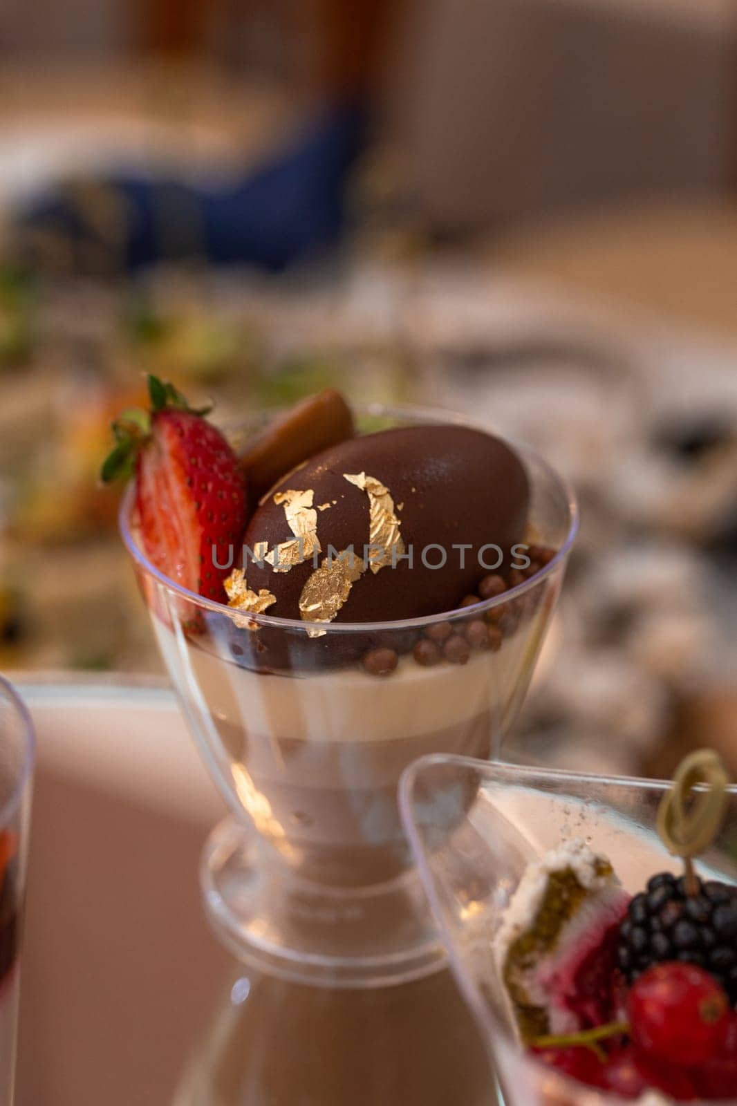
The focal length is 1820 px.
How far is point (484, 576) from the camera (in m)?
0.27
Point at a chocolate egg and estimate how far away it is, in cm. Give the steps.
Pixel: (388, 525)
Edges: (246, 571), (527, 480)
Size in the image = √((527 − 246)² + (571 − 480)²) = 295 px
True size ≈ 4.3 cm
Distance from the camera = focal length × true size / size in the image = 1820 × 4.3 / 295 = 26.5 cm
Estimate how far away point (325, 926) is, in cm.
28.8
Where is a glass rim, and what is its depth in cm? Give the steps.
Pixel: (388, 623)
Edges: (148, 573), (576, 513)
Size in the image = √((576 − 148)² + (573 − 513)²) = 432 px
True size ≈ 6.3 cm
Distance from the camera = focal length × true size / size in the image = 1820 × 6.3 / 432 = 26.5 cm
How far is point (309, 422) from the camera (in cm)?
28.0
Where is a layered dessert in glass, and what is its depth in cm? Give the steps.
Pixel: (357, 619)
Edges: (258, 829), (447, 424)
Size in the image = √((447 − 258)² + (829 − 424)²) = 447 px
True size ≈ 6.6 cm
Distance from the camera = focal length × true size / size in the image = 1820 × 6.6 / 447 = 26.9 cm
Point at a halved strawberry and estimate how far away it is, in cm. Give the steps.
Pixel: (182, 489)
Edges: (148, 379), (217, 600)
Size in the image = √((217 − 148)² + (600 − 379)²) = 232 px
True size ≈ 3.4 cm
Distance from the camera = focal length × true size / size in the image = 1820 × 3.4 / 232 = 26.7 cm
